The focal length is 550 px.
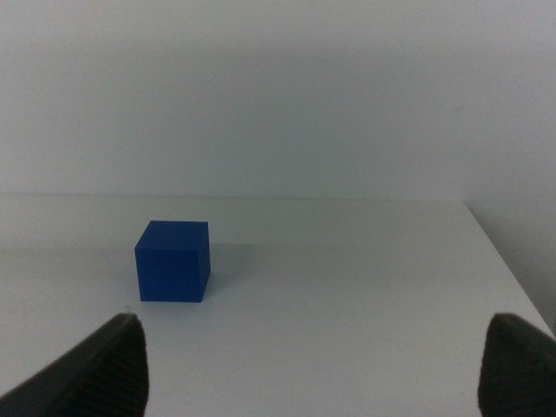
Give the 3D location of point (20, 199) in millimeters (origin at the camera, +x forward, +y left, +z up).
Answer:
(647, 302, 10)

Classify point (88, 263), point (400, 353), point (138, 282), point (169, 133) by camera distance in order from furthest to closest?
point (169, 133), point (88, 263), point (138, 282), point (400, 353)

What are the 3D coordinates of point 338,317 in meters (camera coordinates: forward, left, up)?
(0.443, -0.049, -0.088)

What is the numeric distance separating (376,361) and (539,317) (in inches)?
5.99

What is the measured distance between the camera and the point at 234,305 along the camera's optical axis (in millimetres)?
456

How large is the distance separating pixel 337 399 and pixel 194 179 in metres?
0.359

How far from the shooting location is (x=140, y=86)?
1.984 feet

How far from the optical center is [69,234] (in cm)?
57.1

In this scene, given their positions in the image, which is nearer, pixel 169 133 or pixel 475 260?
pixel 475 260

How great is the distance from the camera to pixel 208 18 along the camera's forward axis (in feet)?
1.885

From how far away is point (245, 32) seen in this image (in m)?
0.580

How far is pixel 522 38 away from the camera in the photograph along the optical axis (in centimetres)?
58.0

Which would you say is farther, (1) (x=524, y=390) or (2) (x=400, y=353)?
(2) (x=400, y=353)

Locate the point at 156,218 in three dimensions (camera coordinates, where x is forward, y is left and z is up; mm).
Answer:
(607, 134, -11)

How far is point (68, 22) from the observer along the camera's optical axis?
578 millimetres

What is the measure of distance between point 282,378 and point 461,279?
0.690 feet

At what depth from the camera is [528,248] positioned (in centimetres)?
68.2

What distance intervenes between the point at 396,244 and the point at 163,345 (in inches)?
10.31

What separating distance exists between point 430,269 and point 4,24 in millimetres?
500

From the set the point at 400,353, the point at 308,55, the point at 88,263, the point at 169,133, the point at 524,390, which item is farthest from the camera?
the point at 169,133

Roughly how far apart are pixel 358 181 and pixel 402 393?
32.3cm

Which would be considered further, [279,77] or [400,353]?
[279,77]

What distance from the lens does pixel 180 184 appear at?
25.71 inches
